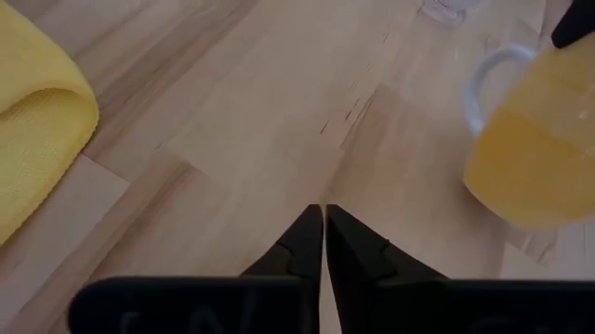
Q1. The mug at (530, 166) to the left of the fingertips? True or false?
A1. false

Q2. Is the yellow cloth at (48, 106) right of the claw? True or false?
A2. false

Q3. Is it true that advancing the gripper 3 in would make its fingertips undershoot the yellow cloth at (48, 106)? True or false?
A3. false

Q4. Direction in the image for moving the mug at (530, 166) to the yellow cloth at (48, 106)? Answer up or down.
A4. up

